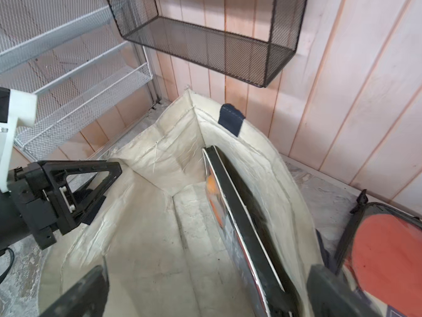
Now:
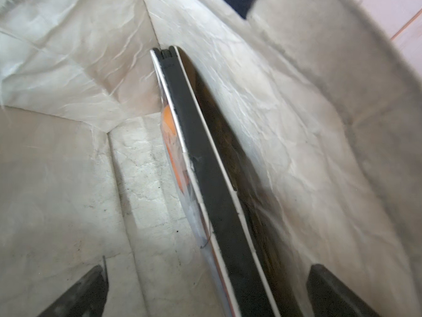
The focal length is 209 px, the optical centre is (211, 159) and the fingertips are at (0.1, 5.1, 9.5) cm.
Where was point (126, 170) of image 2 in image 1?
[184, 219]
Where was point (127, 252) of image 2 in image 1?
[186, 272]
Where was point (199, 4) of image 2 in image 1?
[222, 131]
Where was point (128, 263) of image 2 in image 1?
[187, 279]
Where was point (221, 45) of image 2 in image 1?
[233, 144]
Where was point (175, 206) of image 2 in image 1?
[217, 242]
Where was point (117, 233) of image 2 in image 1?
[180, 258]
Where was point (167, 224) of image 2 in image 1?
[212, 254]
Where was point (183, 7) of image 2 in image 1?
[216, 131]
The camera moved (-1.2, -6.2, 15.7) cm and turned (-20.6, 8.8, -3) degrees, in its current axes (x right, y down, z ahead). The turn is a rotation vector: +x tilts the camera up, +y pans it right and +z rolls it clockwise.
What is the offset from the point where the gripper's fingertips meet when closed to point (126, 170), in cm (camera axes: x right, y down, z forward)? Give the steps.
Match in image 1: (184, 219)
Lens distortion: small, but non-square pixels can throw off triangulation
Depth by eye ≈ 29.2 cm
Right of the camera = (x - centre x) × depth / focal length = (126 - 211) × 29.2 / 209 = -11.9 cm
Down from the camera = (y - centre y) × depth / focal length = (170 - 159) × 29.2 / 209 = 1.5 cm
Offset = (right, down, depth) - fingertips = (-11.9, 1.5, 29.2) - (0.1, 5.1, 9.5) = (-12.0, -3.6, 19.7) cm
Between the fingers? no
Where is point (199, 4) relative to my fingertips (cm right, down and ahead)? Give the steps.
Match in image 1: (222, 131)
Lens distortion: small, but non-square pixels can throw off triangulation
Depth by eye ≈ 10.5 cm
Right of the camera ≈ -0.6 cm
Down from the camera ≈ -7.2 cm
Offset = (right, down, depth) - fingertips = (-0.6, -7.2, 10.5) - (0.1, 5.1, 9.5) = (-0.7, -12.3, 1.0) cm
Between the fingers? no
